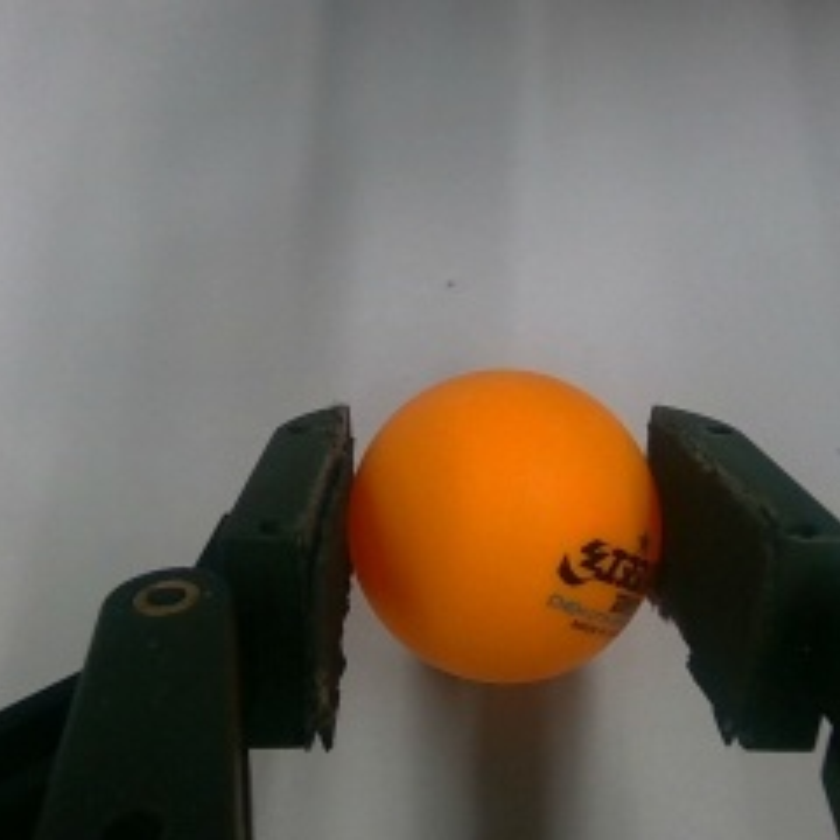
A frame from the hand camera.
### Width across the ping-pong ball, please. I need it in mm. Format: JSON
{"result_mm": 35}

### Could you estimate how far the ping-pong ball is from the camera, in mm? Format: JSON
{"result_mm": 77}

